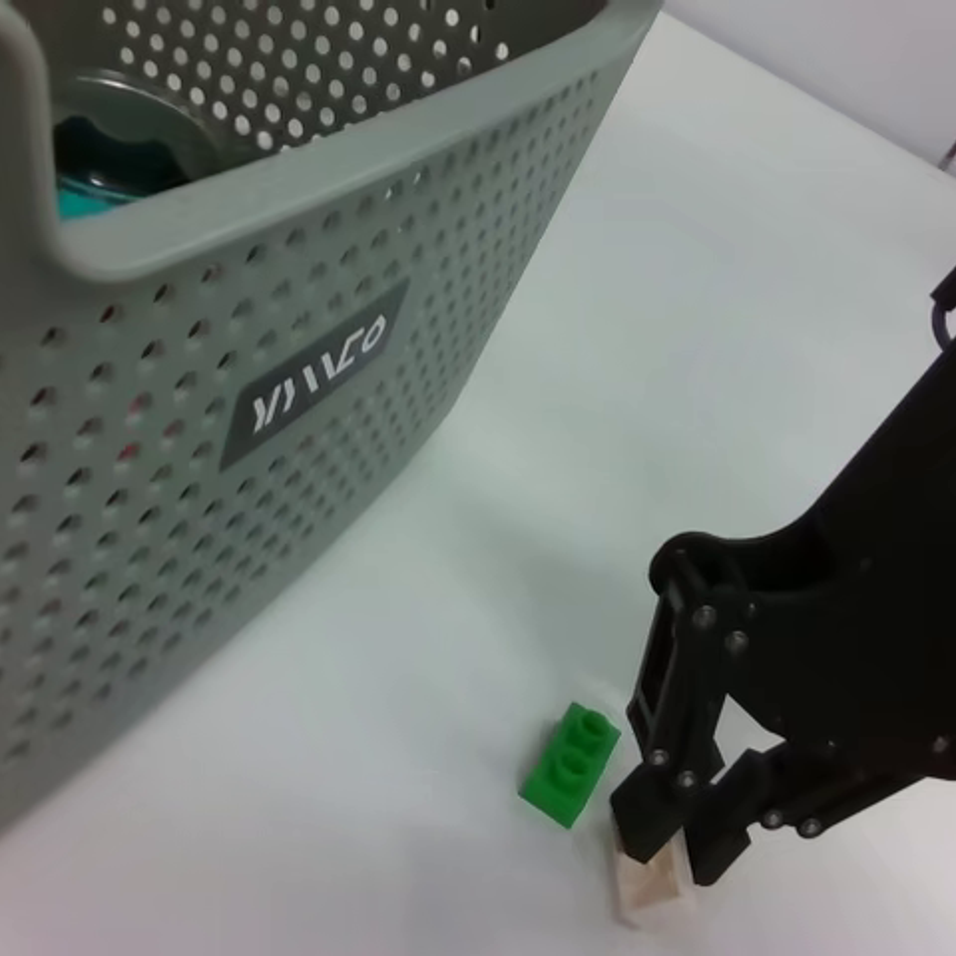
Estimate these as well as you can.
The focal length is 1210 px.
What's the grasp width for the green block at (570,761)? Somewhere near 0.016 meters.
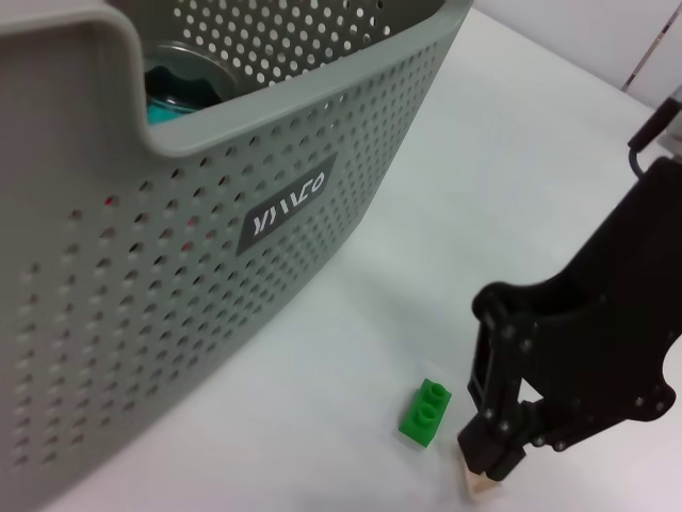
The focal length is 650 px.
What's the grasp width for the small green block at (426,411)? Somewhere near 0.016 meters.
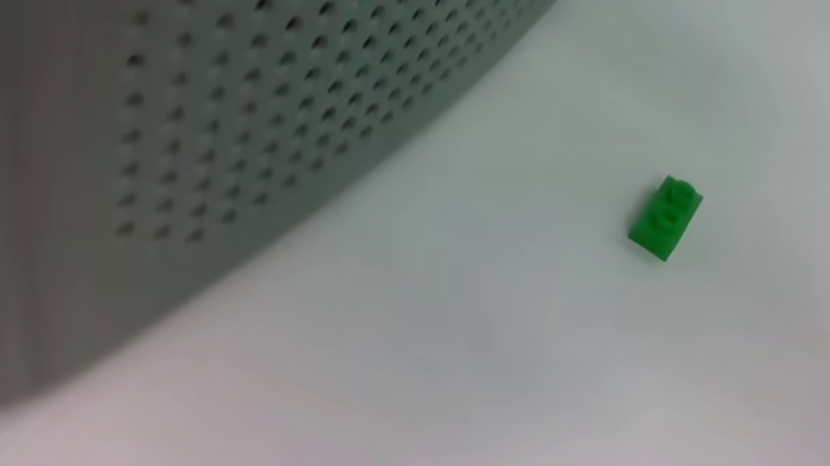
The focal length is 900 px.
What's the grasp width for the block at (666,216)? Somewhere near 0.016 meters.
